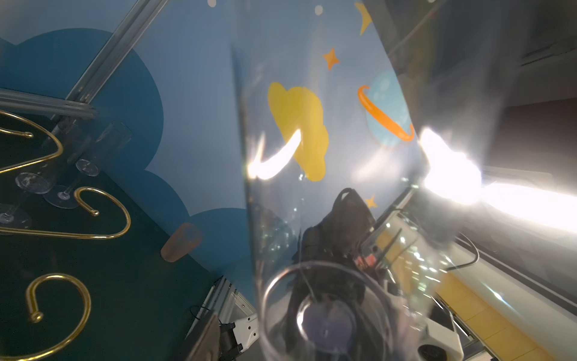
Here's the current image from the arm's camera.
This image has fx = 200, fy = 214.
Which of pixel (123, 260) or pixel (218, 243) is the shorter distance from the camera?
Pixel (123, 260).
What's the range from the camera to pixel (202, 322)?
7.9 centimetres.
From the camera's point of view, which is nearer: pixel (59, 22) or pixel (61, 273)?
Pixel (61, 273).
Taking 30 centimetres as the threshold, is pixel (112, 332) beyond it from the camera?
Yes.
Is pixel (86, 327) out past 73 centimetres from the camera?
No.
